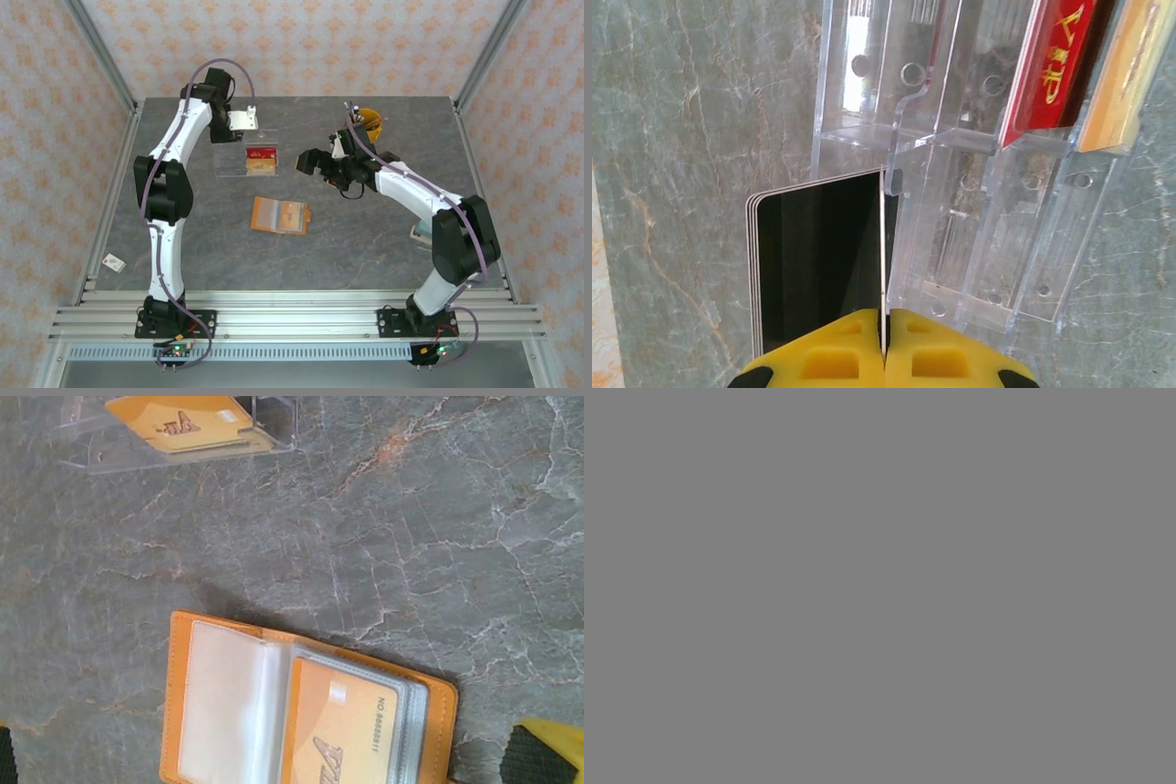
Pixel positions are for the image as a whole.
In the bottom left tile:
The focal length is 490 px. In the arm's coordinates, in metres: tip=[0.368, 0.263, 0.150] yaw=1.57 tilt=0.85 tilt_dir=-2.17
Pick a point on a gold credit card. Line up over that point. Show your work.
Gold credit card: pixel (345, 755)
Spot straight below the gripper: (492, 643)
Gap right in the picture ≈ -0.058 m
Gap up in the picture ≈ -0.057 m
Picture right, in the arm's axes = (cos(yaw), sin(yaw)) = (cos(1.57), sin(1.57)) = (0.001, 1.000)
Picture up, in the arm's axes = (-sin(yaw), cos(yaw)) = (-1.000, 0.001)
Move = gap right * picture right + gap up * picture up = -0.058 * (0.001, 1.000) + (-0.057) * (-1.000, 0.001) = (0.057, -0.058) m
New position = tip + move = (0.368, 0.263) + (0.057, -0.058) = (0.425, 0.205) m
Distance to move = sqrt(0.057^2 + (-0.058)^2) = 0.081 m
Lined up already (within 0.02 m)? 0.081 >= 0.02, so no
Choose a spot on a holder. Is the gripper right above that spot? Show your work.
Holder: pixel (178, 762)
Spot straight below the gripper: (492, 643)
Gap right in the picture ≈ -0.162 m
Gap up in the picture ≈ -0.086 m
Picture right, in the arm's axes = (cos(yaw), sin(yaw)) = (cos(1.57), sin(1.57)) = (0.001, 1.000)
Picture up, in the arm's axes = (-sin(yaw), cos(yaw)) = (-1.000, 0.001)
Move = gap right * picture right + gap up * picture up = -0.162 * (0.001, 1.000) + (-0.086) * (-1.000, 0.001) = (0.086, -0.162) m
New position = tip + move = (0.368, 0.263) + (0.086, -0.162) = (0.454, 0.101) m
Distance to move = sqrt(0.086^2 + (-0.162)^2) = 0.183 m
Lined up (within 0.02 m)? 0.183 >= 0.02, so no
